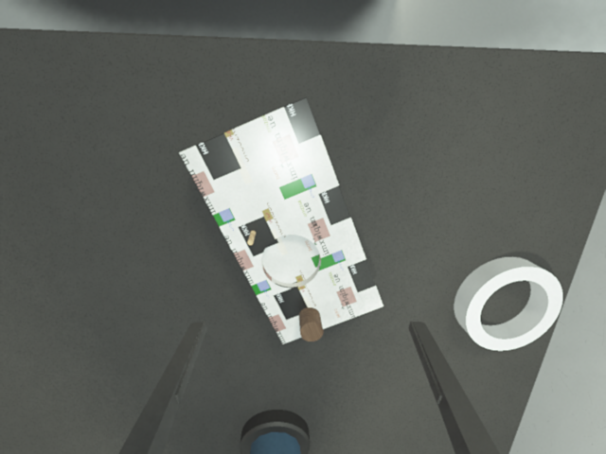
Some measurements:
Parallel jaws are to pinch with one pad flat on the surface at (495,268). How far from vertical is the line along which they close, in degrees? 90°
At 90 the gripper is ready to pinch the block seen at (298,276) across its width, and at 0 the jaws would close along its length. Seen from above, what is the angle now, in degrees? 68°
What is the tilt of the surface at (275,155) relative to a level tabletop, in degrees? 0°
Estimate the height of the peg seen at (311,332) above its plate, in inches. 0.9 inches
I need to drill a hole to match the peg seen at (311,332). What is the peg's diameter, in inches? 0.8 inches
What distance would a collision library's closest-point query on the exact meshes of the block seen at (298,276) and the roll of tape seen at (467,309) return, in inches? 4.1 inches
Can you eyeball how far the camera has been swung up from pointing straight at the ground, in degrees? 20°
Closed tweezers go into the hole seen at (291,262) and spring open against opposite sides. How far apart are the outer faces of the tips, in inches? 2.1 inches
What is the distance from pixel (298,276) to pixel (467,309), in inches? 7.5 inches
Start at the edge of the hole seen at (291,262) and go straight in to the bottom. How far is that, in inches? 0.3 inches
